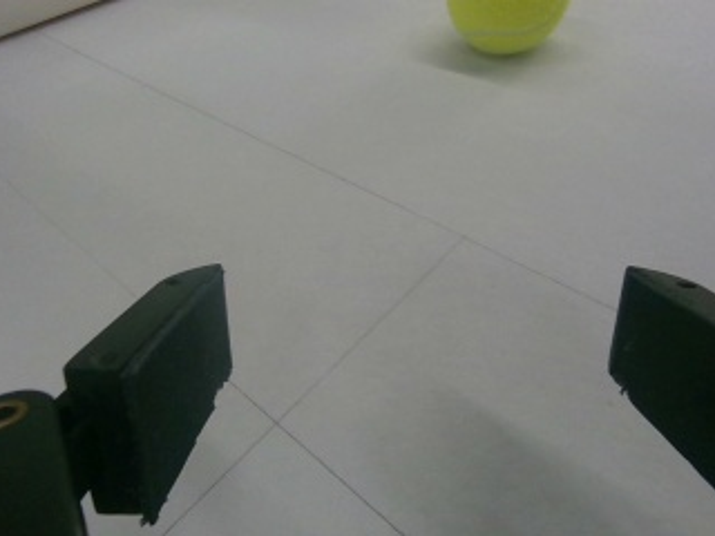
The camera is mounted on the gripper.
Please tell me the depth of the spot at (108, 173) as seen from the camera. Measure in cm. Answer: It's about 22.6 cm away.
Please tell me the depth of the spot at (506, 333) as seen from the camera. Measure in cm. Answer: Depth: 14.7 cm.
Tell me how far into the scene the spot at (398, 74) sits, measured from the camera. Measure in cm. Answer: I'd estimate 26.8 cm.
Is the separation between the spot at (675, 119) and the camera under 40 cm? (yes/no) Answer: Yes.
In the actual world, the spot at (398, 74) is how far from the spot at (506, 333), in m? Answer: That's roughly 0.177 m.
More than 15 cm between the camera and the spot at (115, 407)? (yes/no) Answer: No.
